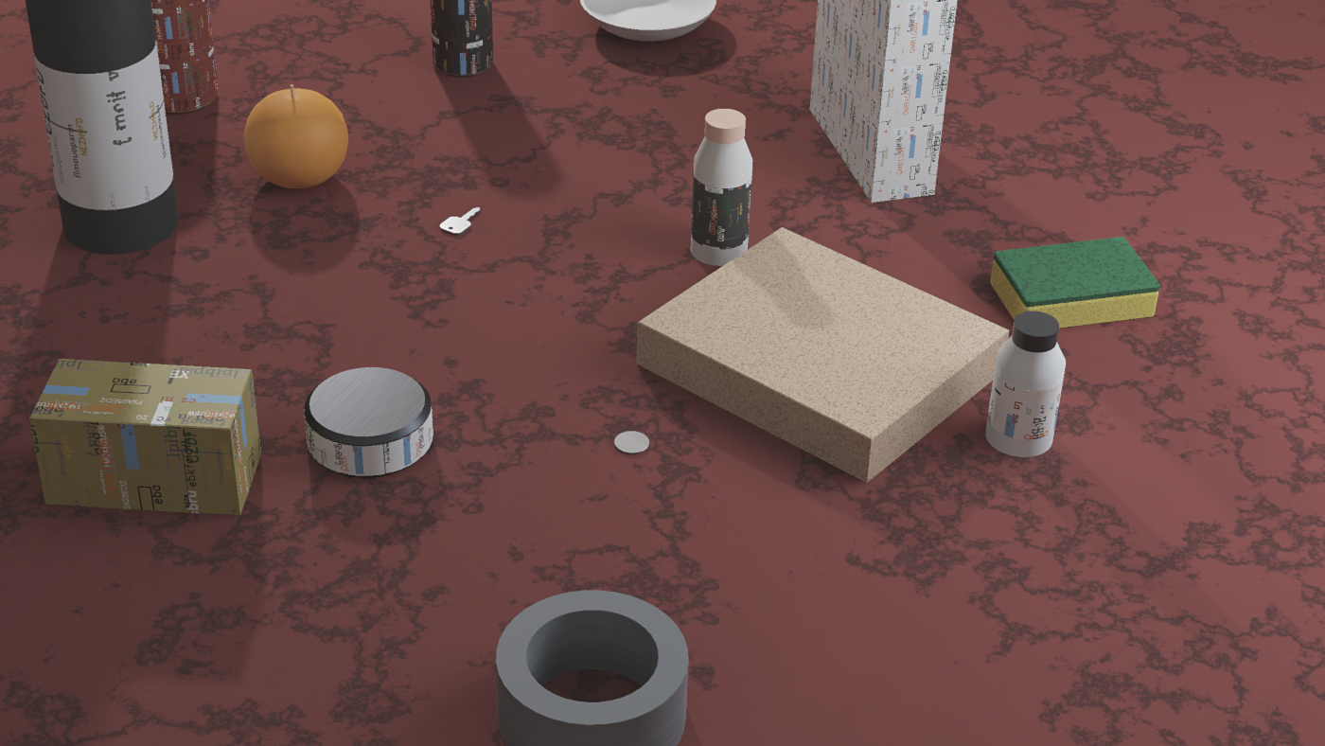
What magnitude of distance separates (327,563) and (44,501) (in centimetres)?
19.7

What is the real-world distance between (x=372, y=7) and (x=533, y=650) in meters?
0.907

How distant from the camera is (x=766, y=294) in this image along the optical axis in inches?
60.98

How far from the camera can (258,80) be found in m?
1.863

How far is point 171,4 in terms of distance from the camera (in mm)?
1749

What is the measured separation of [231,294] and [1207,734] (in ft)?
2.538

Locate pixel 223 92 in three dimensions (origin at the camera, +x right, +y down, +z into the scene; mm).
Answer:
(-377, -241, 1845)

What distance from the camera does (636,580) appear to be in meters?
1.354

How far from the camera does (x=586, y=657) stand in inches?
50.51

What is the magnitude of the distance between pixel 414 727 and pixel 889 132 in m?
0.676

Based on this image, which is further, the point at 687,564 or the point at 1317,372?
the point at 1317,372

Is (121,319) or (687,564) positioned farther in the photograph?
(121,319)

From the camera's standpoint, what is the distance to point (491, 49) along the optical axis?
6.167ft

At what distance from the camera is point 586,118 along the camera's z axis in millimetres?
1824

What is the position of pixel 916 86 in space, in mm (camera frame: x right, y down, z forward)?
(198, -223, 1671)

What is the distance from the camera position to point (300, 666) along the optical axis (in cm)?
128.4

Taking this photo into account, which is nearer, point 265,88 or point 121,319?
point 121,319
